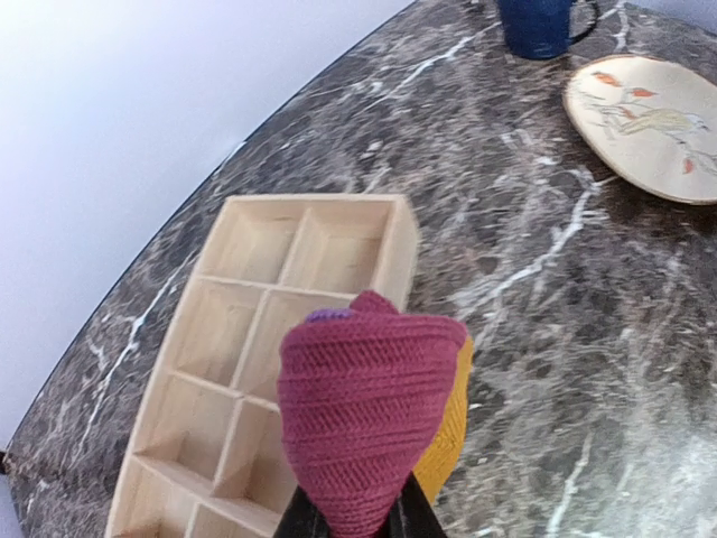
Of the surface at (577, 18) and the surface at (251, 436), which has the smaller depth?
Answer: surface at (251, 436)
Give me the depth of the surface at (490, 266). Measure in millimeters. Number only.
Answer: 266
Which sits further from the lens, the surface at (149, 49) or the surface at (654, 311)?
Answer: surface at (149, 49)
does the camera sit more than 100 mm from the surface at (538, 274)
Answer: yes
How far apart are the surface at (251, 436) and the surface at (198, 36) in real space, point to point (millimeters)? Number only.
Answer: 412
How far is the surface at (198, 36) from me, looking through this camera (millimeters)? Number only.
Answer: 360
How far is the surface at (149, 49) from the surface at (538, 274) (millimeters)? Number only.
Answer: 433
